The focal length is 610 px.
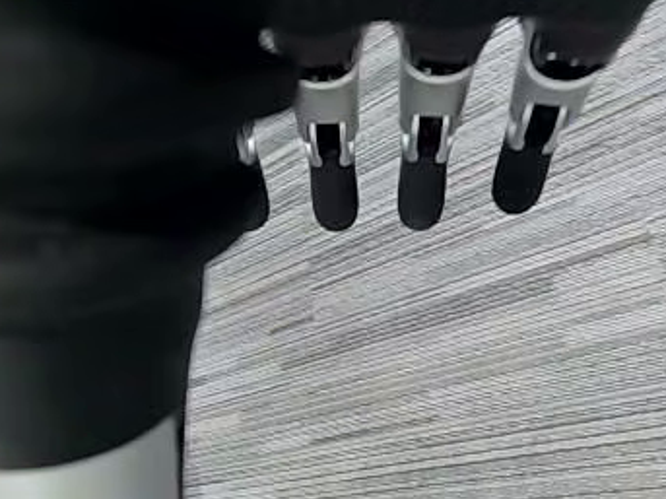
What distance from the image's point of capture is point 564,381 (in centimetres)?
61.7

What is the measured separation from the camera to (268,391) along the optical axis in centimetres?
84.0

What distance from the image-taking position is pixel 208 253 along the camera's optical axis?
6.5 cm

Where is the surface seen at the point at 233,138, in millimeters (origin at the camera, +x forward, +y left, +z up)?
(64, 10, 11)

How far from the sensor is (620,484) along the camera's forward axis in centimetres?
56.5

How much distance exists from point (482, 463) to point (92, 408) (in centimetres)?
64.6

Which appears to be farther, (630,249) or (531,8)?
(630,249)

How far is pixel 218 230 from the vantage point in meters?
0.065

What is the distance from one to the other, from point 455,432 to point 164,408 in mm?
645

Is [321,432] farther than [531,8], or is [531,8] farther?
[321,432]

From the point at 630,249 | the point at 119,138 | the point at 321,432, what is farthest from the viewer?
the point at 321,432

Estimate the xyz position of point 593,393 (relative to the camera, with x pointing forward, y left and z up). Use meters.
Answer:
(0.599, -0.255, -0.142)

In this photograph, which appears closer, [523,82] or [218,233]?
[218,233]

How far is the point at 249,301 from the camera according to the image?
0.905 m

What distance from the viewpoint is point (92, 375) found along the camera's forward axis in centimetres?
5.8

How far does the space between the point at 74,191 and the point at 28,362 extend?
0.017 metres

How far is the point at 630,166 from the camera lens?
64.2 cm

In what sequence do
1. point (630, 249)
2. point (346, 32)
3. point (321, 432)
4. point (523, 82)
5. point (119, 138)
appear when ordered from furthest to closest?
1. point (321, 432)
2. point (630, 249)
3. point (523, 82)
4. point (346, 32)
5. point (119, 138)

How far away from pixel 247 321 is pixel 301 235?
151mm

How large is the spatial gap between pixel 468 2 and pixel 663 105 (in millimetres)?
658

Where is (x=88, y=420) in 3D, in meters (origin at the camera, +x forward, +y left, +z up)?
(0.060, 0.025, -0.017)

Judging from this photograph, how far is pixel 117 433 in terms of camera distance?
6.3 centimetres

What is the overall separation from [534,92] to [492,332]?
55.9 cm
